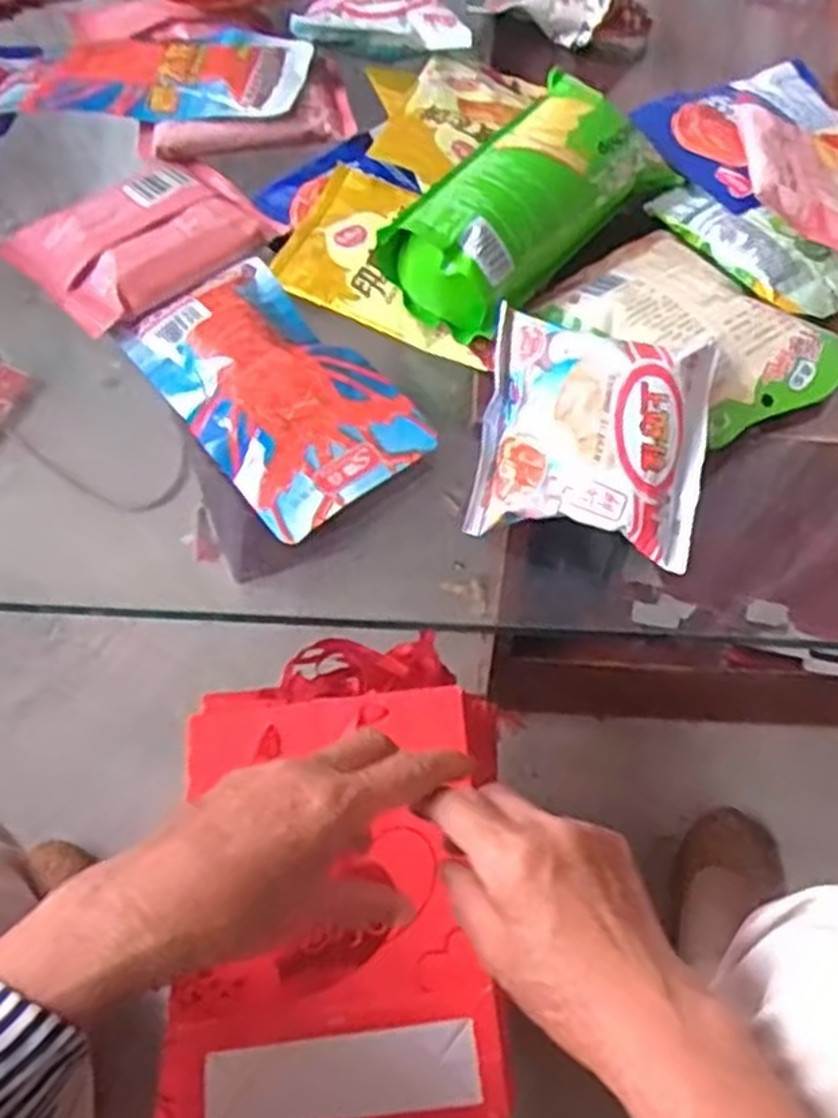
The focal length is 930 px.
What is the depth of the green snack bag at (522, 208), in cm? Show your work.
Endpoints: (406, 307), (625, 116)
Real size ≈ 16.9 cm
Apparent size = √((625 - 406)² + (307 - 116)²) = 291 px
Depth = focal length × real size / apparent size = 930 × 16.9 / 291 = 54.0 cm
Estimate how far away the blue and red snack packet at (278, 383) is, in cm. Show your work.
Endpoints: (194, 290), (363, 498)
Real size ≈ 14.4 cm
Apparent size = √((363 - 194)² + (498 - 290)²) = 268 px
Depth = focal length × real size / apparent size = 930 × 14.4 / 268 = 50.0 cm
